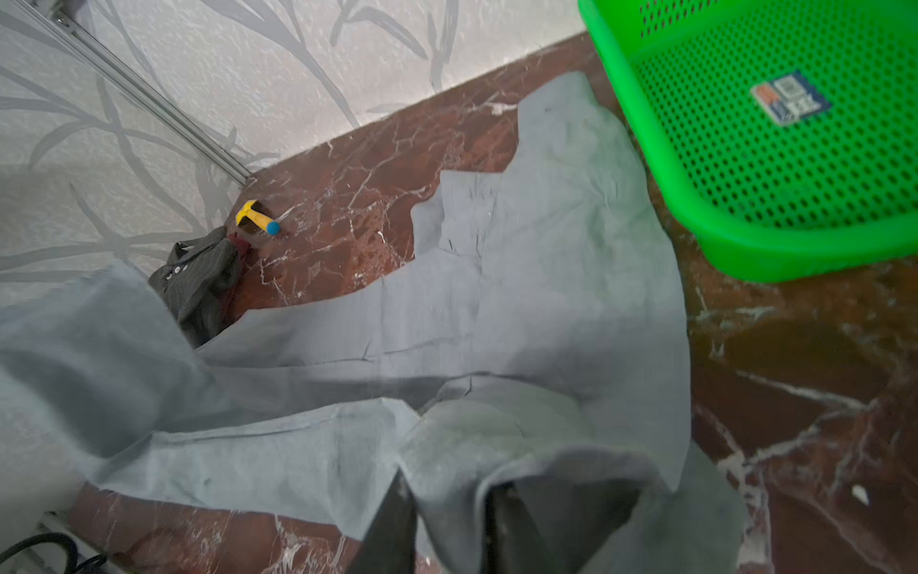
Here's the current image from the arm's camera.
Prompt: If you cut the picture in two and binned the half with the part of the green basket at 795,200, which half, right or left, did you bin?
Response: Right.

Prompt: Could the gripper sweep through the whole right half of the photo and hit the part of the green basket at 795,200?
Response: Yes.

